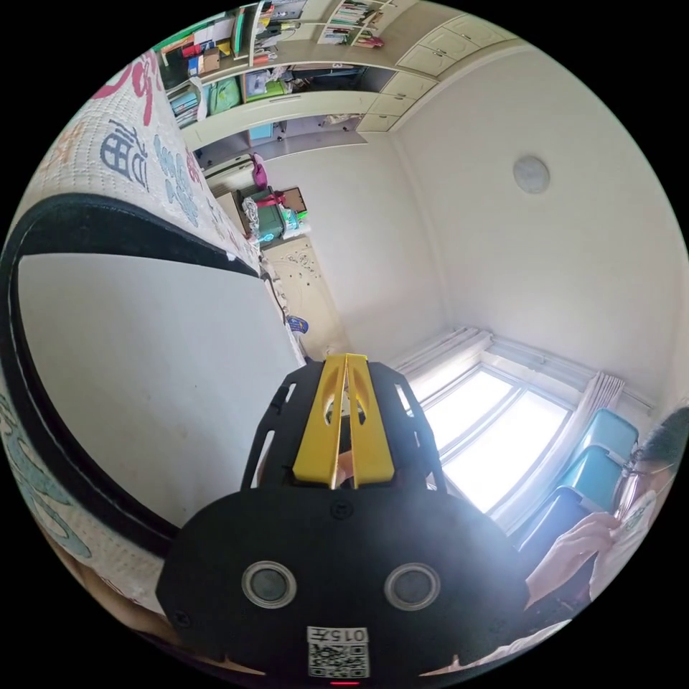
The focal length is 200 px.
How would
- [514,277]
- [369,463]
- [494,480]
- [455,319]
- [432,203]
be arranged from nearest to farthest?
[369,463]
[494,480]
[514,277]
[432,203]
[455,319]

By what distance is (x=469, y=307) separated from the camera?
283.3 centimetres

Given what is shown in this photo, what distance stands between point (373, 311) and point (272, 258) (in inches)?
62.67

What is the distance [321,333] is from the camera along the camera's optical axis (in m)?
2.689

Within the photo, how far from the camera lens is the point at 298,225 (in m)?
2.057

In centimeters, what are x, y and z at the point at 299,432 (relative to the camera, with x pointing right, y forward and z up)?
(-1.9, 7.5, -3.2)

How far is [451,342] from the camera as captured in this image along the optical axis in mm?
2933

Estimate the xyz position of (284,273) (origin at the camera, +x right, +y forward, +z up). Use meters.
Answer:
(-0.763, 2.252, 0.934)

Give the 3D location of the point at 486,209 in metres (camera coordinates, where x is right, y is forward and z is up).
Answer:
(1.588, 1.612, 1.620)

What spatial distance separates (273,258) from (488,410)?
3.177m

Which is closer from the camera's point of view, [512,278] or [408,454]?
[408,454]

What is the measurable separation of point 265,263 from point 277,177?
1337 millimetres

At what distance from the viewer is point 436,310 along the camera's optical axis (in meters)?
3.322

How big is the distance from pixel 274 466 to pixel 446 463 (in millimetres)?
2261

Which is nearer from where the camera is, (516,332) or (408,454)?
(408,454)

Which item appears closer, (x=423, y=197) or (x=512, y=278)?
(x=512, y=278)

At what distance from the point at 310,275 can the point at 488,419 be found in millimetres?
2804

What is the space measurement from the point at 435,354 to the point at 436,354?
0.078ft

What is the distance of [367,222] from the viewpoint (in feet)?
8.045

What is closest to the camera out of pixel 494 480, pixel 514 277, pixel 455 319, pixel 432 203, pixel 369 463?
pixel 369 463

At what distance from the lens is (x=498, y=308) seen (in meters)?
2.279

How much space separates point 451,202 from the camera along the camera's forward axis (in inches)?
78.48

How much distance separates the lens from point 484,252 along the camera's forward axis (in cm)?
201.7
